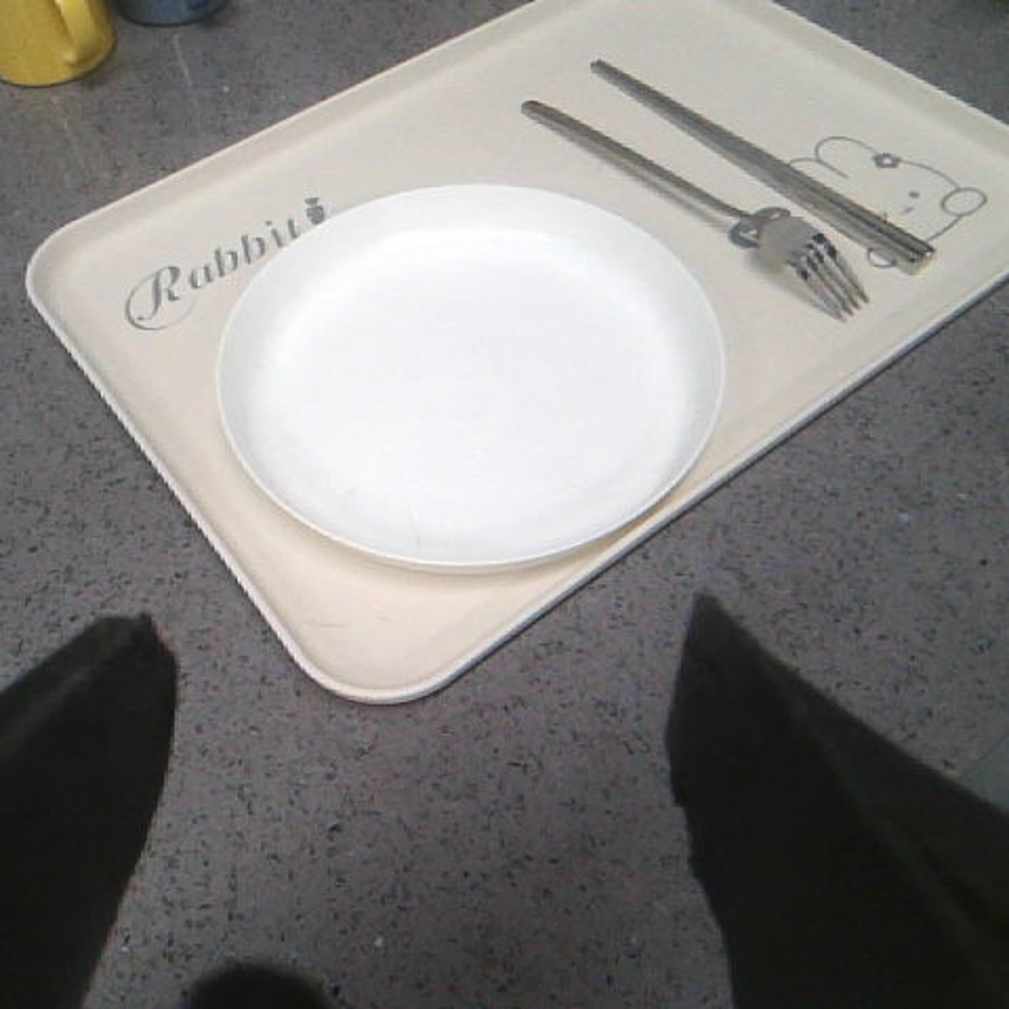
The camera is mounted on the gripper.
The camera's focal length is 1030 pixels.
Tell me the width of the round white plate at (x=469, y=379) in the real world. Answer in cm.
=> 18.2 centimeters
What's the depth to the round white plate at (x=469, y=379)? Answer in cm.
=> 39.0 centimeters
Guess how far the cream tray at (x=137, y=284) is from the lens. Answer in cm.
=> 43.5 centimeters
